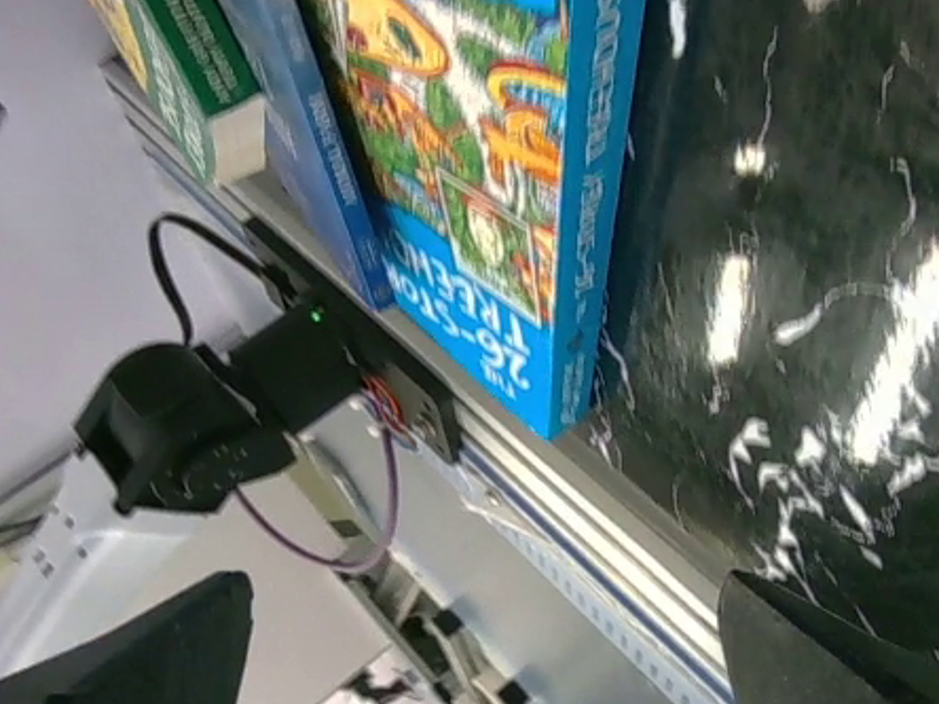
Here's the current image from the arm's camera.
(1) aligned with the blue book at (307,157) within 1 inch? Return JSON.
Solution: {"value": false}
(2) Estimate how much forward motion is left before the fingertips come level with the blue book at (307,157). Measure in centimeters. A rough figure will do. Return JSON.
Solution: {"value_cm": 17}
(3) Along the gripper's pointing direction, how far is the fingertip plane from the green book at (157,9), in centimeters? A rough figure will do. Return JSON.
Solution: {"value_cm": 23}
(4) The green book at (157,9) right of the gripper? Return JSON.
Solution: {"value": false}
